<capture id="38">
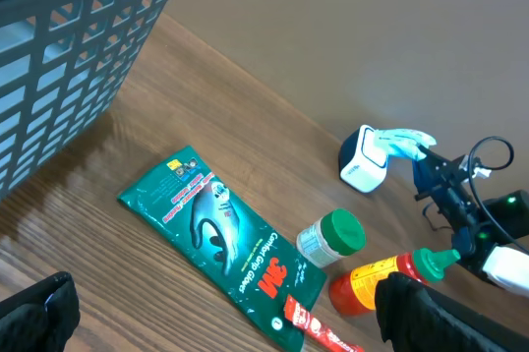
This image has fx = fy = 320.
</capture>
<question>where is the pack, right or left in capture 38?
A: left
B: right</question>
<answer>A</answer>
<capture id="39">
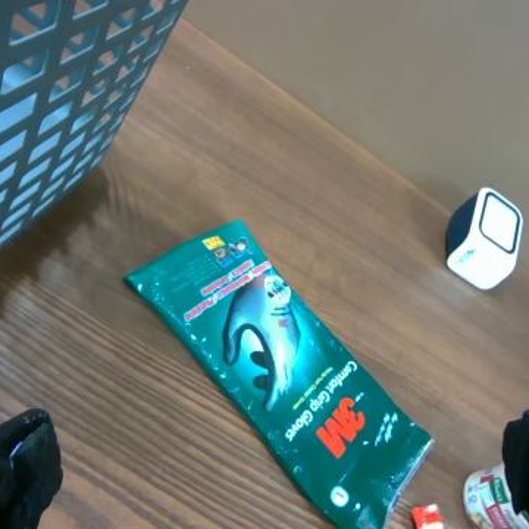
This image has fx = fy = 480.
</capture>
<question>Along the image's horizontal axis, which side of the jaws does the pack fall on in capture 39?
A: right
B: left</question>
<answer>A</answer>
